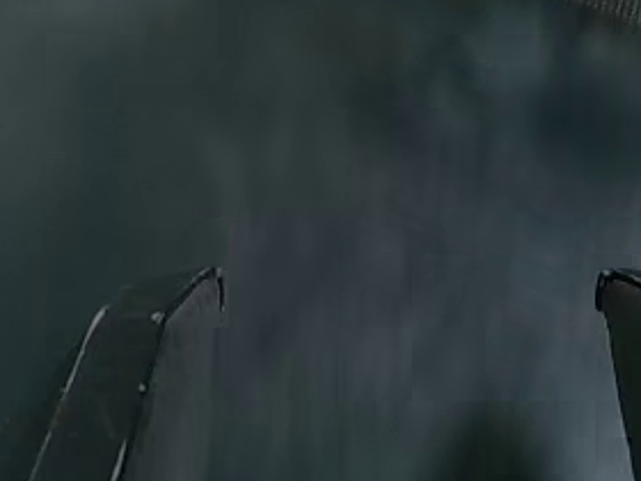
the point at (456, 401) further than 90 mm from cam Yes.
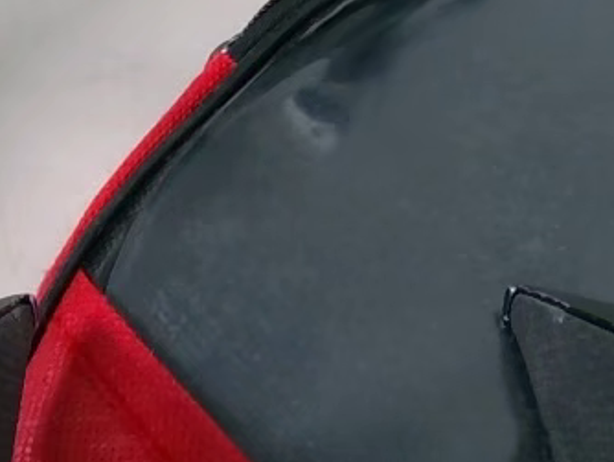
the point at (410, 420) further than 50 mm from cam Yes.
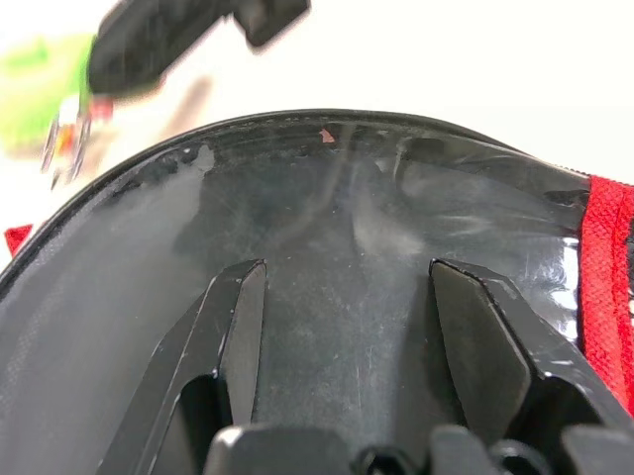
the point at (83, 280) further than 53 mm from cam Yes.
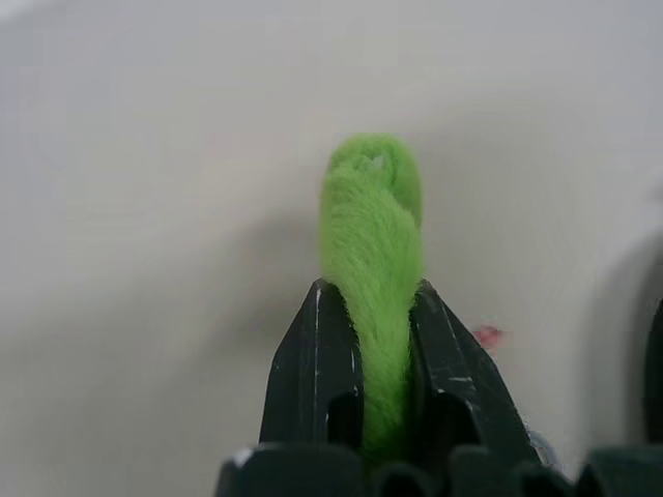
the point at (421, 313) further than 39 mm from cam Yes.
